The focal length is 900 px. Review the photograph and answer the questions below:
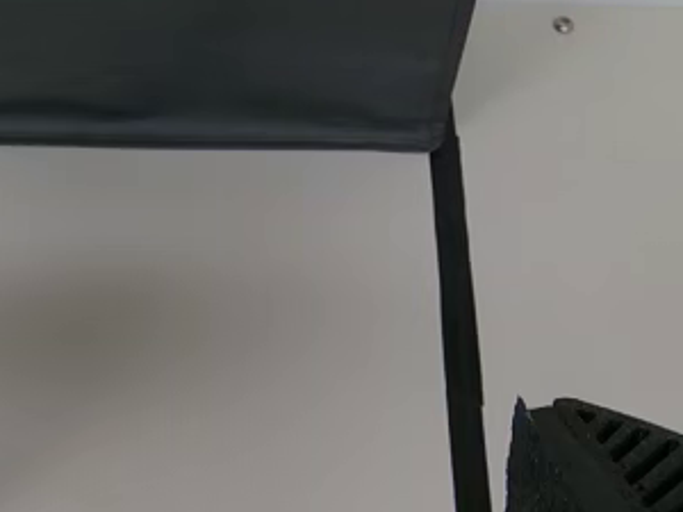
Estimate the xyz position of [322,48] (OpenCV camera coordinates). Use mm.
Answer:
(-11, -109, 493)

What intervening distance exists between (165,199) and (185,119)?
49 mm

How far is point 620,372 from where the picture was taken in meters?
0.49

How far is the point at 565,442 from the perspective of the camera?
103 mm

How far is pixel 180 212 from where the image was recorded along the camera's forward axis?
519 mm

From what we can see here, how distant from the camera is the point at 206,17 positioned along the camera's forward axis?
467 millimetres

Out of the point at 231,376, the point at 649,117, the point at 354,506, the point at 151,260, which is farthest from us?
the point at 649,117

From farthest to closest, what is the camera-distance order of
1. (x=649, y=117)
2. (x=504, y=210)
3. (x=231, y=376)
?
(x=649, y=117) > (x=504, y=210) > (x=231, y=376)

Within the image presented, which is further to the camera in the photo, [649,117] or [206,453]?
[649,117]

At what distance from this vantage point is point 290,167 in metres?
0.54

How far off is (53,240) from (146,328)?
80 mm

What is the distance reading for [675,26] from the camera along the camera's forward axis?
62.9 cm

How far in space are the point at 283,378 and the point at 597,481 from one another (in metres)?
0.38

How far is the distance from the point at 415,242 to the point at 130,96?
7.17 inches

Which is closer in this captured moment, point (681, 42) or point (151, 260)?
point (151, 260)

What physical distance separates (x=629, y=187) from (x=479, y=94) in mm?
108

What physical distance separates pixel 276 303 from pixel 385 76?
141 millimetres

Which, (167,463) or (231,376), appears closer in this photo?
(167,463)

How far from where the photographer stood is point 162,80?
506 mm

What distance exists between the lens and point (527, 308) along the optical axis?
1.654 feet

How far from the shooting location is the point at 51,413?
446 mm

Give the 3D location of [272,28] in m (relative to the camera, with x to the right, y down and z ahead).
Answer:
(-0.037, -0.116, 0.479)

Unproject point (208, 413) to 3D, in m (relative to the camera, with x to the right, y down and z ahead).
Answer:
(-0.069, 0.081, 0.454)
